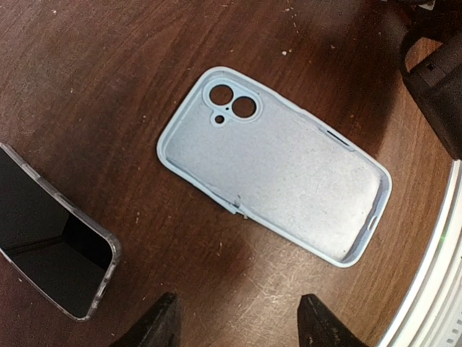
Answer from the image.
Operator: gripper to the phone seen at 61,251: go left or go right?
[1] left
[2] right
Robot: 1
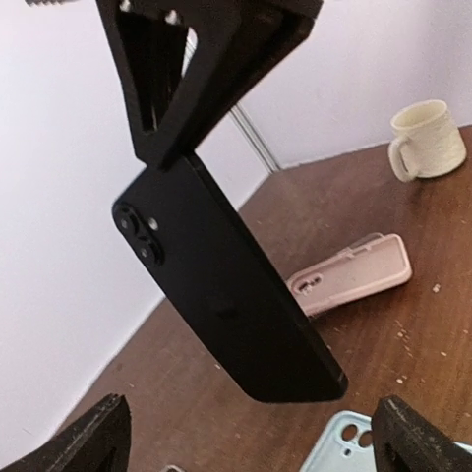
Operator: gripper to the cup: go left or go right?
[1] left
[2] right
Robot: 2
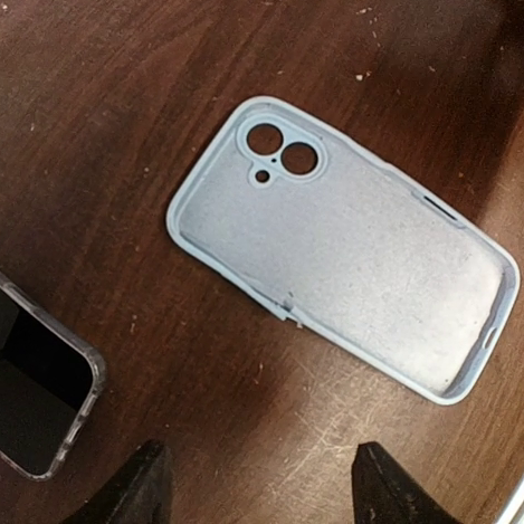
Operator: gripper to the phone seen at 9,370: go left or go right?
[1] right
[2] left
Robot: 2
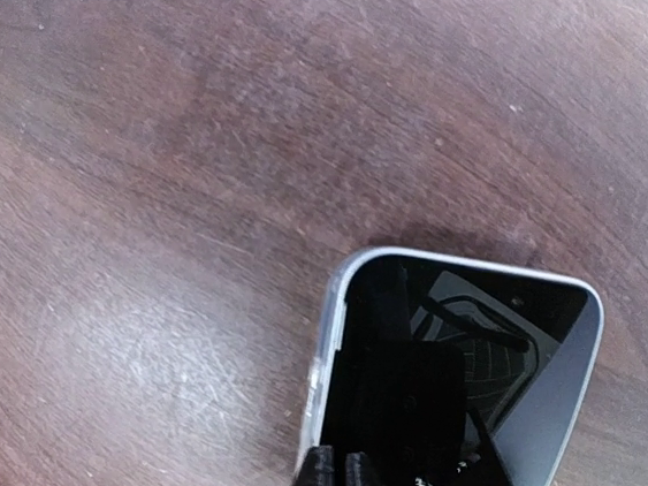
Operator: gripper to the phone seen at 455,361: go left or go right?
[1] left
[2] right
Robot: 2
